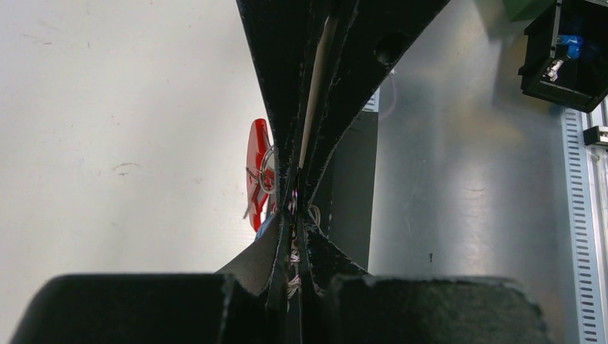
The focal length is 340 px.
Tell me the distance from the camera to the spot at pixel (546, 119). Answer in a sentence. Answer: I'd say 60.2 cm.
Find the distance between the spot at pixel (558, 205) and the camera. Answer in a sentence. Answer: I'd estimate 56.4 cm.
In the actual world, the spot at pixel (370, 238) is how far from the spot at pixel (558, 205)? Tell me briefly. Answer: Looks like 33.3 cm.
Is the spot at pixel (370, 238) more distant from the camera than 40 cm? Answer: yep
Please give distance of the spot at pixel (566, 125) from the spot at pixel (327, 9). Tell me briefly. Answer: ~70.3 cm
